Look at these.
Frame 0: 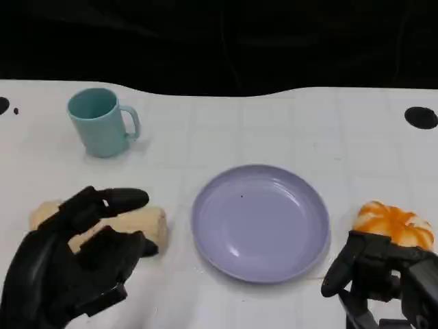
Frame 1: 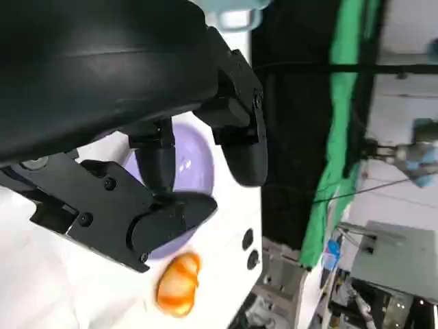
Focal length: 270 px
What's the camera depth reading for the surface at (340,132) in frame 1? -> 93.7 centimetres
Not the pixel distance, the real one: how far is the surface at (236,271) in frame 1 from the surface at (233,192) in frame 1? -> 21.6 centimetres
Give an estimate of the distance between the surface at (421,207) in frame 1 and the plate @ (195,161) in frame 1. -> 192.3 centimetres
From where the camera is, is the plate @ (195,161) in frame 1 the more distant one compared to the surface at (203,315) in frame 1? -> no
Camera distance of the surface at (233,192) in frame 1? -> 58.3 centimetres
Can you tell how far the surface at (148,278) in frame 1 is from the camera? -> 40.3 centimetres
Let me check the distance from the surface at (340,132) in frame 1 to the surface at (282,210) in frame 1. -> 34.9 centimetres
